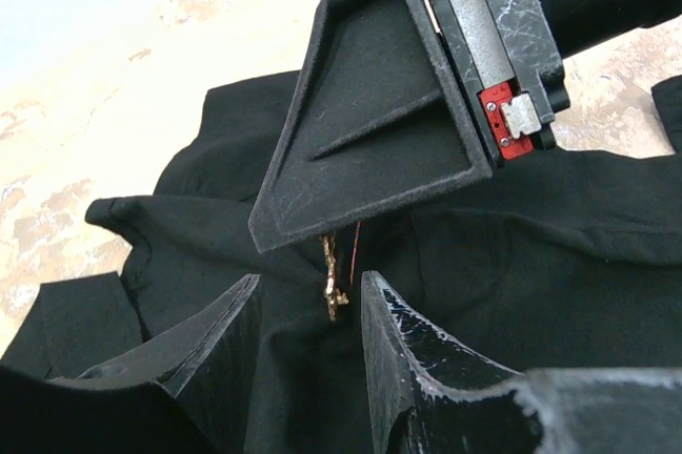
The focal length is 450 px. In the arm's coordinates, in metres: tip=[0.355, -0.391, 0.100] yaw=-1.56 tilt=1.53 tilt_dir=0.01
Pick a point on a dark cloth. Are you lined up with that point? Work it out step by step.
Dark cloth: at (590, 262)
Spot straight below the gripper: (346, 368)
Gap right in the picture ≈ 0.121 m
Gap up in the picture ≈ 0.043 m
Picture right, in the arm's axes = (cos(yaw), sin(yaw)) = (cos(-1.56), sin(-1.56)) = (0.011, -1.000)
Picture up, in the arm's axes = (-sin(yaw), cos(yaw)) = (1.000, 0.011)
Move = gap right × picture right + gap up × picture up = 0.121 × (0.011, -1.000) + 0.043 × (1.000, 0.011) = (0.044, -0.121) m
Target = tip + move = (0.355, -0.391) + (0.044, -0.121) = (0.399, -0.512) m
Length of the move = √(0.044² + (-0.121)²) = 0.129 m
Lined up (within 0.02 m)? 0.129 ≥ 0.02, so no
